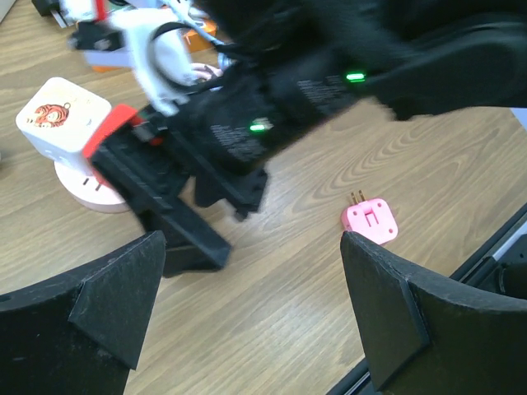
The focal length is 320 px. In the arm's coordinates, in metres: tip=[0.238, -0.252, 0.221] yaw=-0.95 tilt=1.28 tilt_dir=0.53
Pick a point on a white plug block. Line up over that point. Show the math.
White plug block: pixel (59, 119)
Going straight down, the gripper lands at: (205, 288)
Error right in the picture ~ -0.135 m
Error up in the picture ~ 0.120 m
Picture right, in the arm's axes = (cos(yaw), sin(yaw)) = (cos(-0.95), sin(-0.95)) = (0.582, -0.813)
Picture up, in the arm's axes = (-sin(yaw), cos(yaw)) = (0.813, 0.582)
Move = error right * picture right + error up * picture up = -0.135 * (0.582, -0.813) + 0.120 * (0.813, 0.582) = (0.019, 0.180) m
New position = tip + move = (0.238, -0.252) + (0.019, 0.180) = (0.257, -0.072) m
Length of the move = sqrt(0.019**2 + 0.180**2) = 0.181 m
Lined up before moving (within 0.02 m)? 0.181 >= 0.02, so no
